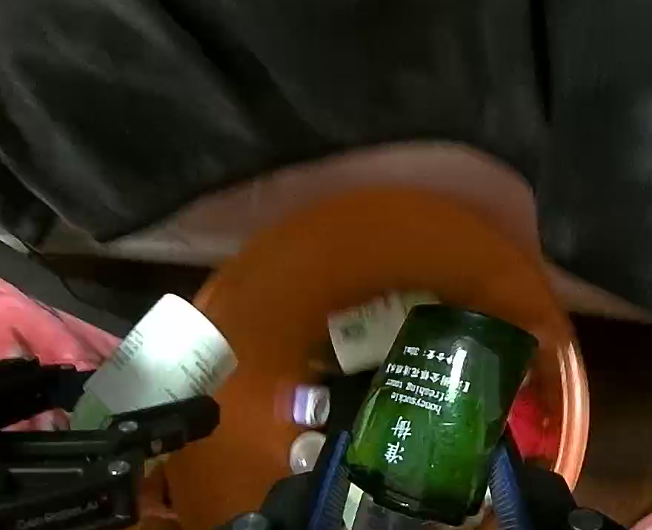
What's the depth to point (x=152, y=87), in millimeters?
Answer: 166 millimeters
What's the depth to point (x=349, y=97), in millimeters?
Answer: 169 millimeters
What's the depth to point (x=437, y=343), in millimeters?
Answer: 104 millimeters
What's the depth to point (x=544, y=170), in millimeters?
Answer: 117 millimeters
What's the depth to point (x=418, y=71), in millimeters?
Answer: 147 millimeters
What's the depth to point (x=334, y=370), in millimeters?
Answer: 380 millimeters
